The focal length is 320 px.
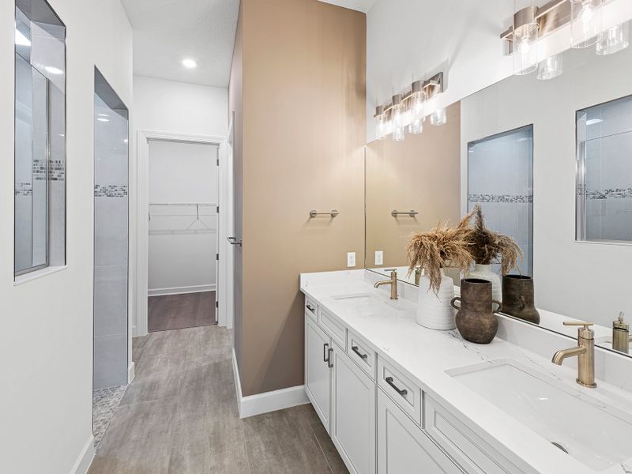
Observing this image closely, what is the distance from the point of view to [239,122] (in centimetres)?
228

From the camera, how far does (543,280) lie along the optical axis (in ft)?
4.04

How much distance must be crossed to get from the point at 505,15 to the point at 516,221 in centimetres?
88

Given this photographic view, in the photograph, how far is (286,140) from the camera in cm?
219

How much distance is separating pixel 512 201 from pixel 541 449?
0.94 meters

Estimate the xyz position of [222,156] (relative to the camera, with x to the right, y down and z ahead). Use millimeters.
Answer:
(-1089, -929, 3671)

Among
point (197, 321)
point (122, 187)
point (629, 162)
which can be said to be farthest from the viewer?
point (197, 321)

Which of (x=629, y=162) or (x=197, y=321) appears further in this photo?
(x=197, y=321)

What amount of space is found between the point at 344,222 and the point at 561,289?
1411 millimetres

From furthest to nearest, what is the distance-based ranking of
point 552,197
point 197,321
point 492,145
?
point 197,321
point 492,145
point 552,197

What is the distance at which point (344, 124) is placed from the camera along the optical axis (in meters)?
2.36

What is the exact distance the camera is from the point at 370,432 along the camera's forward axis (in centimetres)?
134

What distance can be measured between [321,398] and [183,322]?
8.75ft

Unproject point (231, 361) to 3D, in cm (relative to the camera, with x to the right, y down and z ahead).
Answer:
(-78, 114, 291)

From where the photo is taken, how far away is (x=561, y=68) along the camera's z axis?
3.72 feet

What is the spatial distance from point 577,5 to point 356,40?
1589mm

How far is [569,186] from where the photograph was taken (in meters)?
1.12

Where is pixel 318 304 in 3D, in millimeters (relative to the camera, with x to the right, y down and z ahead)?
(15, 405, 1910)

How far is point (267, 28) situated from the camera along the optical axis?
2.13 m

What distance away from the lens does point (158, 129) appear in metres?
3.44

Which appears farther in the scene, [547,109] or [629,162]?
[547,109]

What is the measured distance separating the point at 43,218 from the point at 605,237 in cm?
215

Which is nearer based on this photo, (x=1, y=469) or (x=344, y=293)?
(x=1, y=469)
